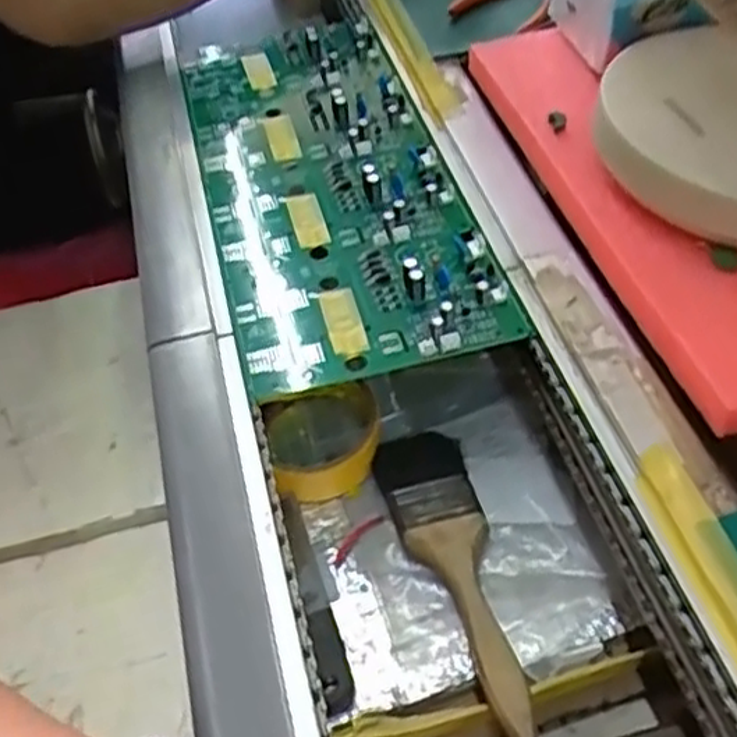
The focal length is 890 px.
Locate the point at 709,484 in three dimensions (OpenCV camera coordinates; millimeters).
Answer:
(156, 53, 409)

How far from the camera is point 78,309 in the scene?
882 mm

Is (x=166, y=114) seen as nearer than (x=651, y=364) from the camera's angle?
No

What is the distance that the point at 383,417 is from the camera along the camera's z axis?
559 millimetres

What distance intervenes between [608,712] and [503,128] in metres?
0.365

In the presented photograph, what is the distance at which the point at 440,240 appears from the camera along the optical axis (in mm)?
548

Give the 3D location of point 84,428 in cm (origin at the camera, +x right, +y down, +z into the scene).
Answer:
(-24.3, 5.1, 75.8)

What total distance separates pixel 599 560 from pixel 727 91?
26.6 centimetres

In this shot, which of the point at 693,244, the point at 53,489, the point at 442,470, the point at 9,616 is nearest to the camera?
the point at 693,244

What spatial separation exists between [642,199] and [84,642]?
1.566 ft

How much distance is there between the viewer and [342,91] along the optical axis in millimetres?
654

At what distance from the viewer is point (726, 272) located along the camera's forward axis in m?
0.460

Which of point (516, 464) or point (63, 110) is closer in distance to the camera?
point (516, 464)

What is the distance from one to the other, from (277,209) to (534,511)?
0.250 metres

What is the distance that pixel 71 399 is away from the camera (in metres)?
0.777

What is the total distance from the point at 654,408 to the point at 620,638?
4.85 inches

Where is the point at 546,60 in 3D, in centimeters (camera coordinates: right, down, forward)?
(11.4, -19.7, 56.8)

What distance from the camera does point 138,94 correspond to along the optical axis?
66.0 cm

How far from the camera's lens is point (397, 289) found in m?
0.523

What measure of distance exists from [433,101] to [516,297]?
0.206m

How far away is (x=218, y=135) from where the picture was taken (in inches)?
25.23

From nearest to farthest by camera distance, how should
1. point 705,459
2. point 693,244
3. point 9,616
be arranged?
point 705,459 < point 693,244 < point 9,616
